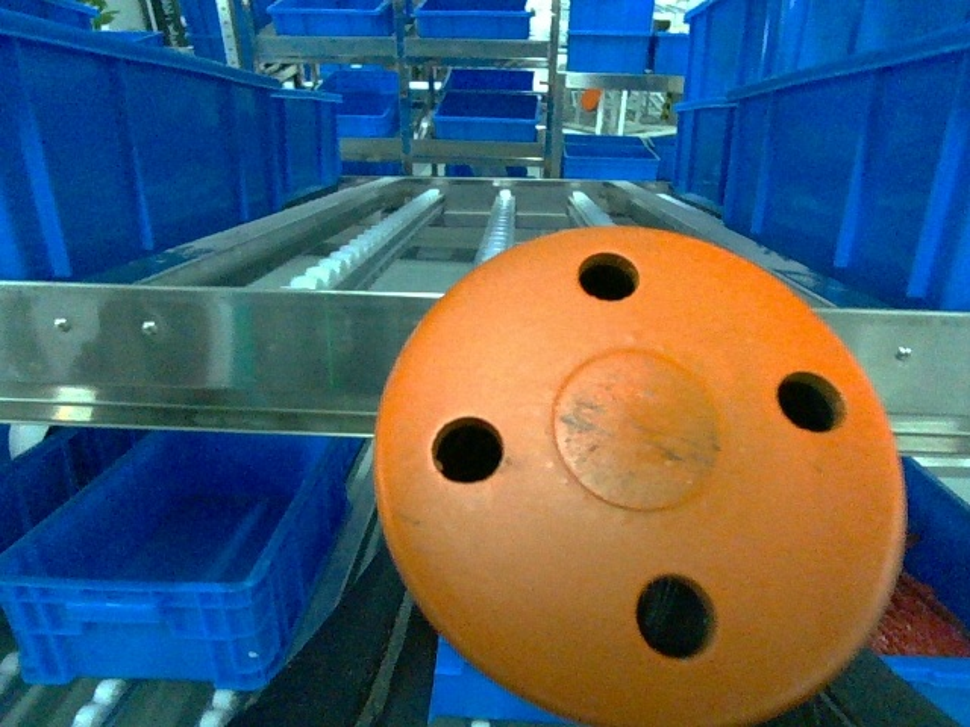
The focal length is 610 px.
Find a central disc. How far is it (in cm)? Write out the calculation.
Pixel: (643, 479)
Edges: (553, 430), (719, 430)
Size in pixels = 719 − 553 = 166 px
Real size ≈ 2.0 cm
Depth = focal length × real size ÷ size in pixels = 610 × 2.0 ÷ 166 = 7.3 cm
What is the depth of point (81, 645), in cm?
72.4
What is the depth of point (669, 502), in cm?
7.2
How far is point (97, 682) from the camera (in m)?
0.763
